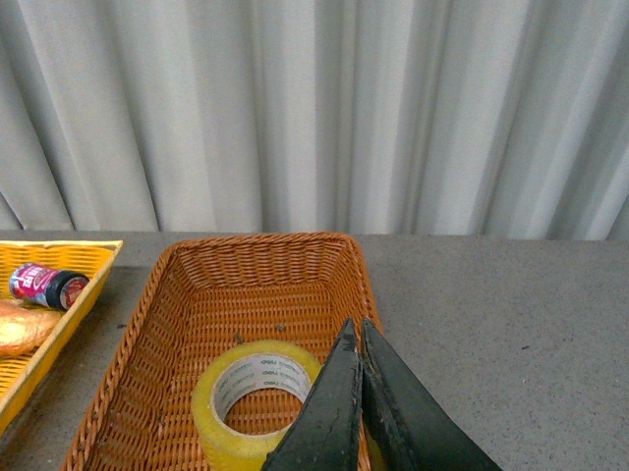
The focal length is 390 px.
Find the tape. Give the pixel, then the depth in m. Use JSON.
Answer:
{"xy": [253, 399], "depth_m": 0.365}

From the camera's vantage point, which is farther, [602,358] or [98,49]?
[98,49]

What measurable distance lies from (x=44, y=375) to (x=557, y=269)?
2.145 ft

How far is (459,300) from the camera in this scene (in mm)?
504

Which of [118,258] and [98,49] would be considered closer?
[98,49]

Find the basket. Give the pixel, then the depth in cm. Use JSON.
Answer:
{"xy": [147, 323], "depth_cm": 38.9}

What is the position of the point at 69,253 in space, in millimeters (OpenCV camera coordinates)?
(-315, 17, 498)

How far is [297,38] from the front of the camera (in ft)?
1.60

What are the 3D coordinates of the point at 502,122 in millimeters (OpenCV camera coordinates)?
(265, -167, 550)

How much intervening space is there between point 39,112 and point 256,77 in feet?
1.03

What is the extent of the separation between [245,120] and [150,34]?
0.15 meters

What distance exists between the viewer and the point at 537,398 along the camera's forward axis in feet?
1.25

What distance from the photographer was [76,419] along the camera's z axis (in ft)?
1.18

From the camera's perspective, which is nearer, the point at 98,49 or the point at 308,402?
the point at 308,402

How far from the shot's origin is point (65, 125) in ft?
1.72

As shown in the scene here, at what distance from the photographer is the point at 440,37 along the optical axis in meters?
0.52

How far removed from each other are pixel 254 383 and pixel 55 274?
0.28 metres

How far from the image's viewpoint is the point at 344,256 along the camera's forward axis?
48.7cm

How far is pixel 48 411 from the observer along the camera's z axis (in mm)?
366
